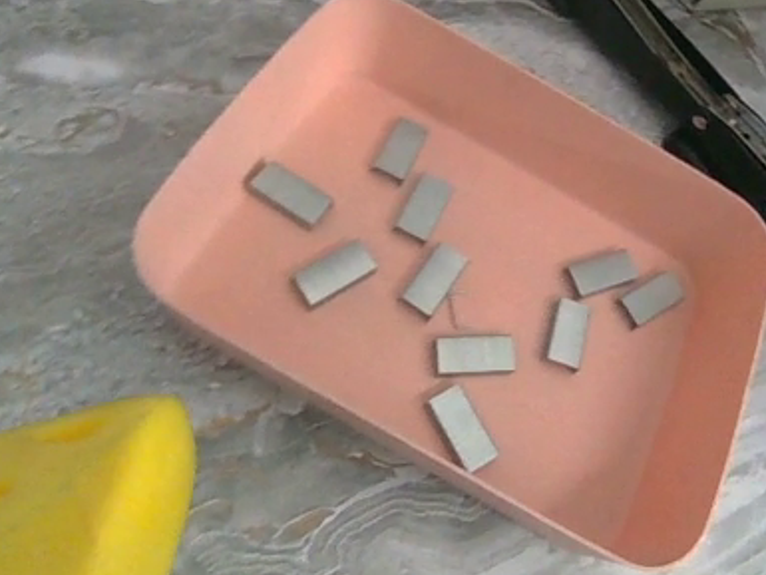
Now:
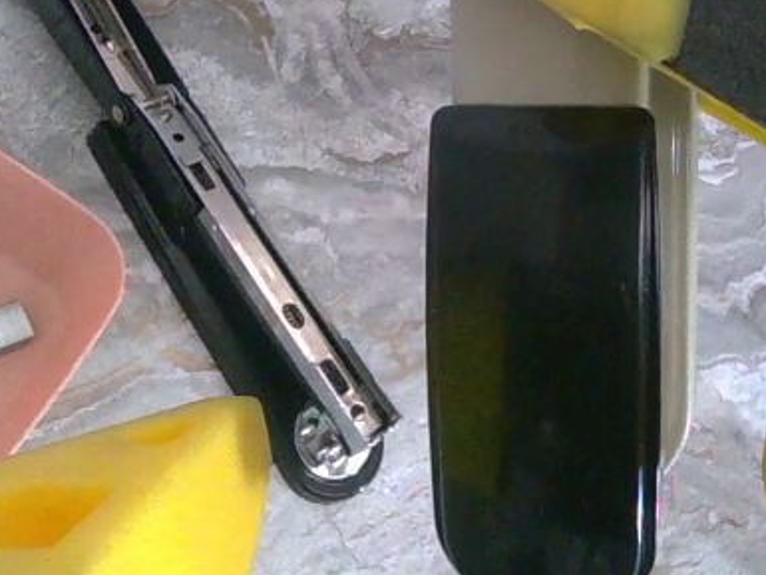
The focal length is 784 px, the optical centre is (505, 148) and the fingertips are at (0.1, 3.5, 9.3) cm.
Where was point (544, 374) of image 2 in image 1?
out of view
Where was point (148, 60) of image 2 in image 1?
[704, 76]
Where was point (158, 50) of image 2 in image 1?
[709, 67]
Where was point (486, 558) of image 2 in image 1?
out of view
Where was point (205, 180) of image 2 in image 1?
out of view
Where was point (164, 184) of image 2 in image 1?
[737, 175]
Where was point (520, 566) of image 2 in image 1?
out of view
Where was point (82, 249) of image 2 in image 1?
[723, 227]
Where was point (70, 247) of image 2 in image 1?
[711, 227]
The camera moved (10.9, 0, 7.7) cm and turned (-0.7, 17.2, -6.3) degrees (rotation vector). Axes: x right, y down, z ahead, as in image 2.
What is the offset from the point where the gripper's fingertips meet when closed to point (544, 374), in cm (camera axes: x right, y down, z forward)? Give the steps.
In image 1: out of view, so can't triangulate
Depth by eye ≈ 7.6 cm
Right of the camera = (x − centre x) × depth / focal length = (544 − 505) × 7.6 / 784 = 0.4 cm
Down from the camera = (y − centre y) × depth / focal length = (374 − 148) × 7.6 / 784 = 2.2 cm
Offset = (right, down, depth) − fingertips = (0.4, 2.2, 7.6) − (0.1, 3.5, 9.3) = (0.3, -1.3, -1.7) cm
Is that point where the fingertips would close? no
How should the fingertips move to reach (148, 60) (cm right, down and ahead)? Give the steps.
In image 1: (704, 76)
Lens distortion: small
Without the rotation = (704, 76) rotated by (0.7, -17.2, 6.3) degrees = (472, 78)
Disparity in x = 472 − 148 = 324 px
Pixels from centre = 472 − 505 = -33 px
Depth = (focal length × move right − pixels from centre × move ahead) / disparity = (784 × 10.9 − (-33) × 7.7) / 324 = (8545.6 − (-254.1)) / 324 = 8799.7 / 324 = 27.2 cm
Right of the camera = (x − centre x) × depth / focal length = (148 − 505) × 27.2 / 784 = -12.4 cm
Down from the camera = (y − centre y) × depth / focal length = (60 − 148) × 27.2 / 784 = -3.1 cm
Offset = (right, down, depth) − fingertips = (-12.4, -3.1, 27.2) − (0.1, 3.5, 9.3) = (-12.5, -6.6, 17.9) cm
Is that point where the fingertips would close? no
